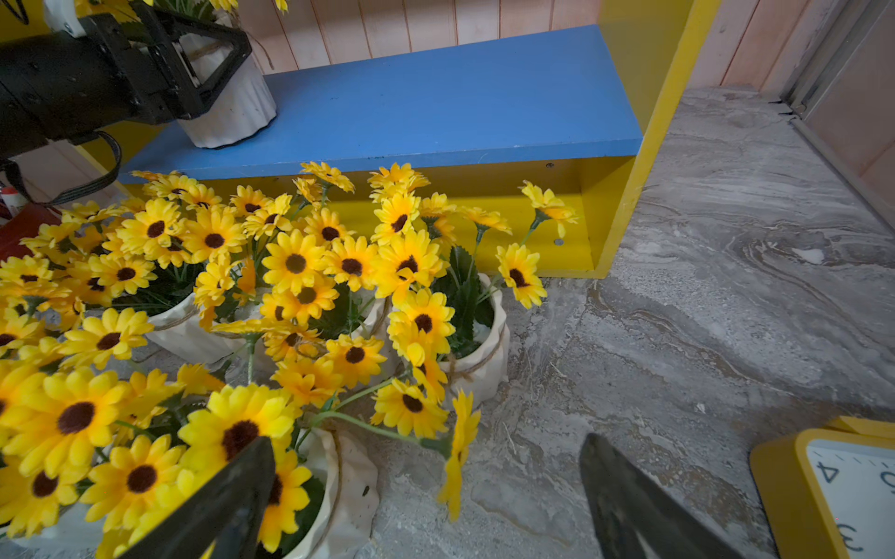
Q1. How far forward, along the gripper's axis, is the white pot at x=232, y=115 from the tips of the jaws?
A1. 11 inches

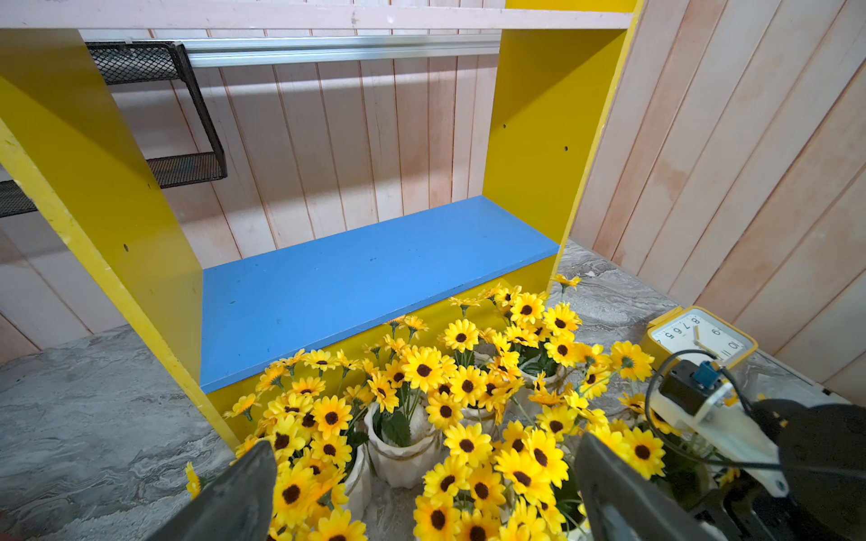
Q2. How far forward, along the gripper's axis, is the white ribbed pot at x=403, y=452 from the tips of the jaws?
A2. 5 inches

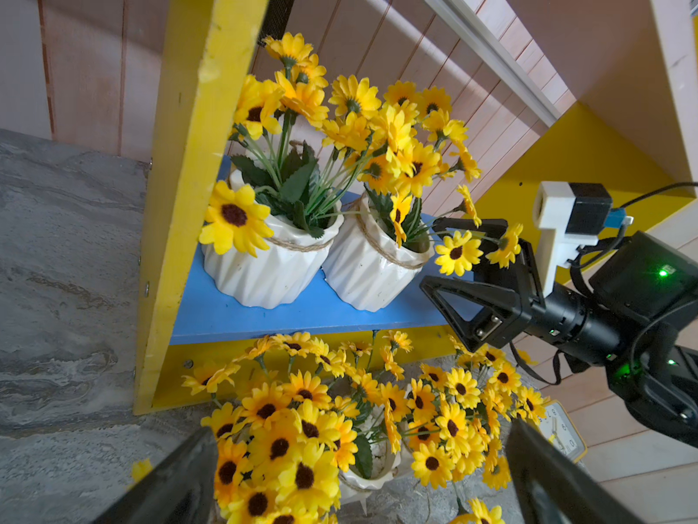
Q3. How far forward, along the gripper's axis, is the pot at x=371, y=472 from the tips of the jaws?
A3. 4 inches

